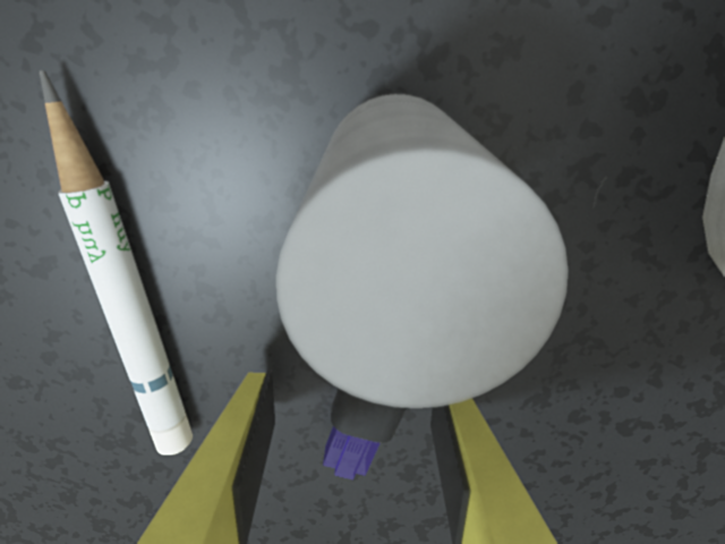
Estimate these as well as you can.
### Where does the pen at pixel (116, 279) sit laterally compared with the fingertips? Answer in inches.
Left: 2.0in

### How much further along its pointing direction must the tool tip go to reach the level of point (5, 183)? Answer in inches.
0.2in

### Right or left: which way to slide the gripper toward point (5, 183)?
Left

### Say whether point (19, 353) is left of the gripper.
Yes

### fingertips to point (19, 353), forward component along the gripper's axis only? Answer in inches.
0.3in

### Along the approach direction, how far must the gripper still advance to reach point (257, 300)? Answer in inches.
0.2in

